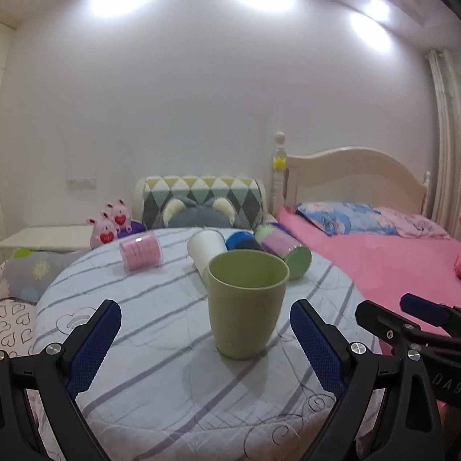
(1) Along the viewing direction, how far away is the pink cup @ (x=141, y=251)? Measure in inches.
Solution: 15.2 in
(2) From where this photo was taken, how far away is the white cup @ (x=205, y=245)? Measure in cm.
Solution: 37.4 cm
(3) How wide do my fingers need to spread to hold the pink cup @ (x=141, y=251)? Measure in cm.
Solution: 7.2 cm
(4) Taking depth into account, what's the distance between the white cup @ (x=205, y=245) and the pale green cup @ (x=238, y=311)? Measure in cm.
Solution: 19.8 cm
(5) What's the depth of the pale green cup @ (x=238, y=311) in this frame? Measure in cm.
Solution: 18.4 cm
